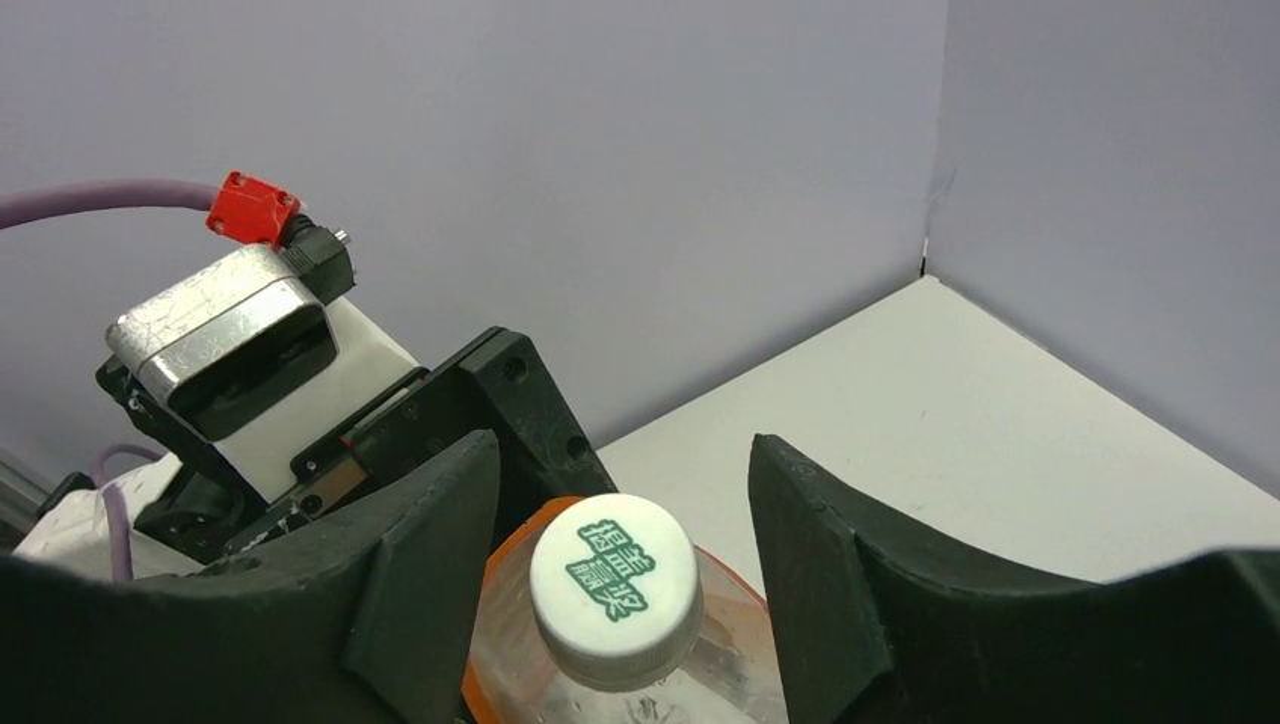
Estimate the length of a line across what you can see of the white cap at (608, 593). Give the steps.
Real size: about 2.8 cm
Opposite edges: (533, 604), (700, 580)
Size in pixels = sqrt((700 - 533)^2 + (604 - 580)^2) = 169 px
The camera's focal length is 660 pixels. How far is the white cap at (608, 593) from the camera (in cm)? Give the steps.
Distance = focal length * real size / size in pixels = 660 * 2.8 / 169 = 10.9 cm
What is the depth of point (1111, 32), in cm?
57.7
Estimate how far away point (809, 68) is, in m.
0.68
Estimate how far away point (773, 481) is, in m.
0.12
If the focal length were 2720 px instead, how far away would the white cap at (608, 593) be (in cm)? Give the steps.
Distance = focal length * real size / size in pixels = 2720 * 2.8 / 169 = 45.1 cm
